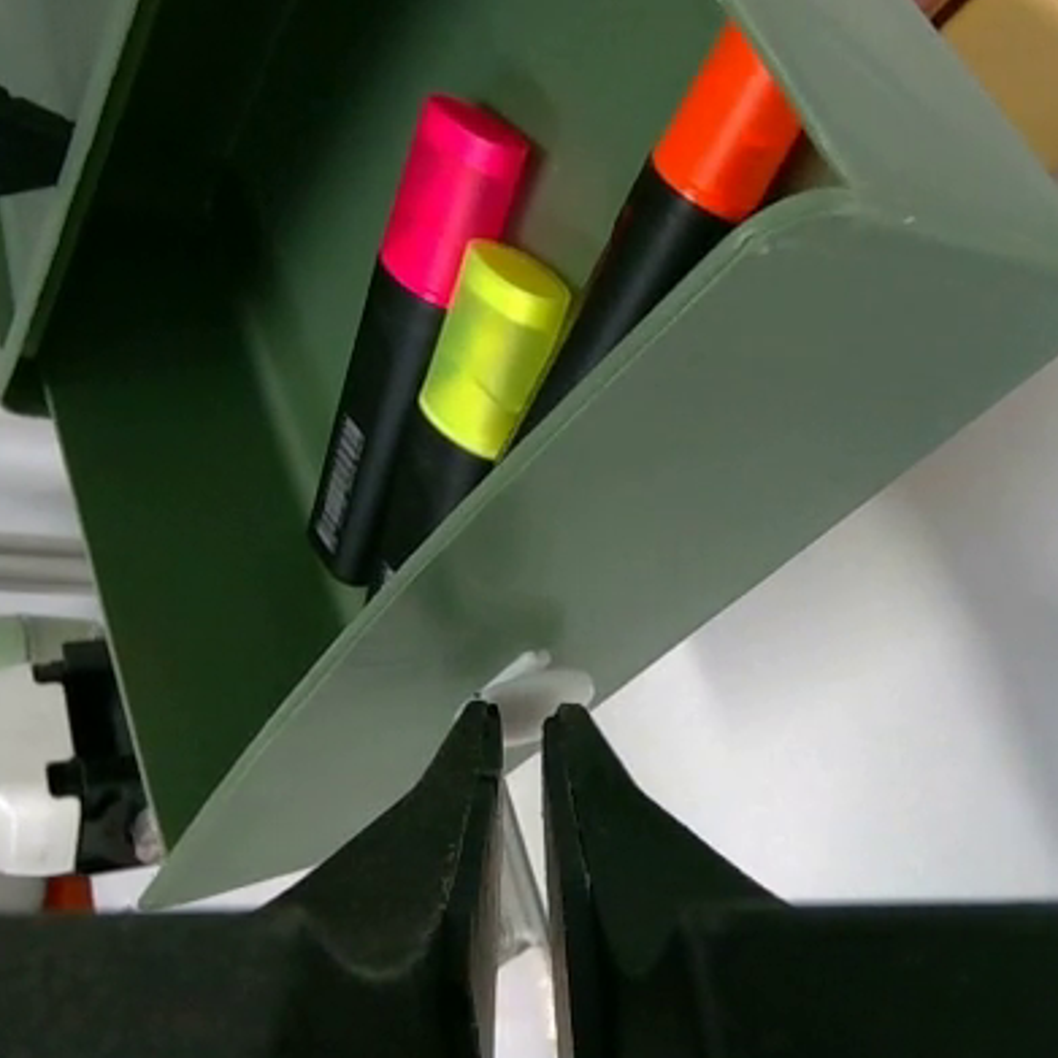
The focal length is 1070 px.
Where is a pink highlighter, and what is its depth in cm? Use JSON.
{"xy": [466, 158], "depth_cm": 19.2}
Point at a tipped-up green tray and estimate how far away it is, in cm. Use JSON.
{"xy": [244, 58], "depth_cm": 25.4}
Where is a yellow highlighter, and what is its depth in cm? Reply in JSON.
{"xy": [504, 328], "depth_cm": 18.7}
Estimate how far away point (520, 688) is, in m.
0.14
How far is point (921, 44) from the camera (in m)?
0.12
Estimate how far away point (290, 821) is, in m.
0.17
